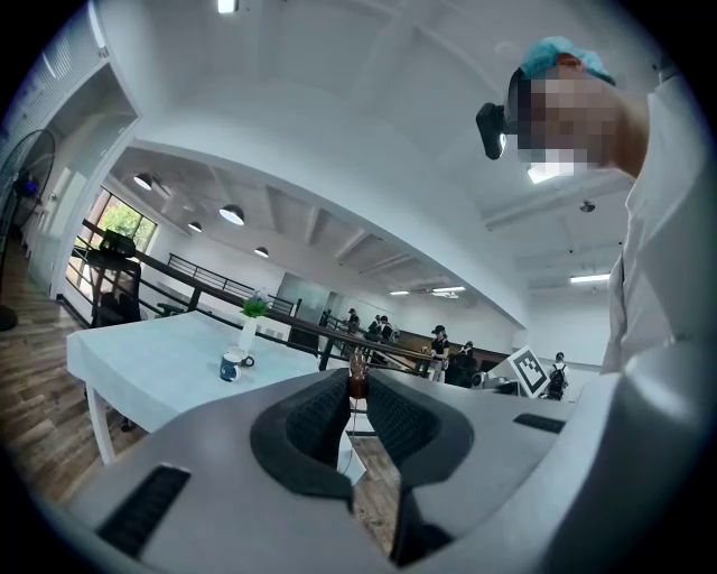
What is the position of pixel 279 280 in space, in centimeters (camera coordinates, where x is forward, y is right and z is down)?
(599.8, -288.5, -23.5)

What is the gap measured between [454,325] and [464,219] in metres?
3.65

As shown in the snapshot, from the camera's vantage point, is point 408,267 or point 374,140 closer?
point 374,140

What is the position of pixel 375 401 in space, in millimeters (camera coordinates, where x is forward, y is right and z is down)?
(91, 11, 69)

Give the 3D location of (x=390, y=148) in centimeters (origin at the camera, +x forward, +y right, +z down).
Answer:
(192.4, 45.8, -190.3)

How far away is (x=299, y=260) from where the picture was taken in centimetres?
603.1

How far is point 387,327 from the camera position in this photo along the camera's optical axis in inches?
178.02

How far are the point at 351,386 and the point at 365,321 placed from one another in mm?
6076

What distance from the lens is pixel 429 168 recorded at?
214.3cm

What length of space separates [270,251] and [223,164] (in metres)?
4.73

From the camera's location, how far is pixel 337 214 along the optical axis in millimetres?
1743

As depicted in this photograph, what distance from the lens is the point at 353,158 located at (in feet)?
5.69

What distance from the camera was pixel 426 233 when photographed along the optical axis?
2007mm

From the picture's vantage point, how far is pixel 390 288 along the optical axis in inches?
248.01

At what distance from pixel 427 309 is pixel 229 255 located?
7.48 m

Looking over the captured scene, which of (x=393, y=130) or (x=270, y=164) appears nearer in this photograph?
(x=270, y=164)

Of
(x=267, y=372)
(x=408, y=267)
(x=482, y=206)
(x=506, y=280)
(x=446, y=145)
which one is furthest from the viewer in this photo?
(x=408, y=267)

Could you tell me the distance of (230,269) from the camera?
208.61 inches

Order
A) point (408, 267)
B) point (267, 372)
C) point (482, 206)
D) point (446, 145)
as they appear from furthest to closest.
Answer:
point (408, 267) → point (482, 206) → point (446, 145) → point (267, 372)

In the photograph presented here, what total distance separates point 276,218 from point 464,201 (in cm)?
535.9

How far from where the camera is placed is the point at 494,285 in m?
2.55

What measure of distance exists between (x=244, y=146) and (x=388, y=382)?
2266 millimetres

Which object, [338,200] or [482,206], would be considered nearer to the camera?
[338,200]
